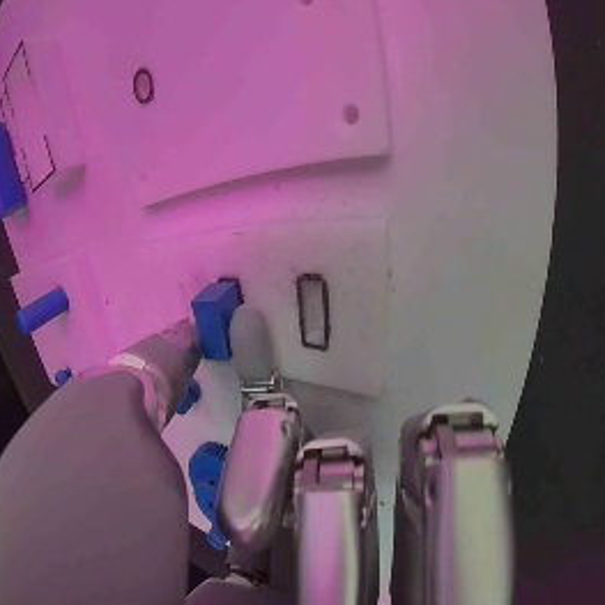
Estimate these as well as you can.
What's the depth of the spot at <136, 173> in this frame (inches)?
Roughly 5.1 inches

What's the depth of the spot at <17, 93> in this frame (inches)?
Roughly 5.0 inches

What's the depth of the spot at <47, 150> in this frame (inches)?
Roughly 5.1 inches

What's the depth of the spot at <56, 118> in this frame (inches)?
Roughly 5.1 inches

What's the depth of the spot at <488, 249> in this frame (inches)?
Roughly 3.7 inches

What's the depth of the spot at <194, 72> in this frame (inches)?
Roughly 4.1 inches

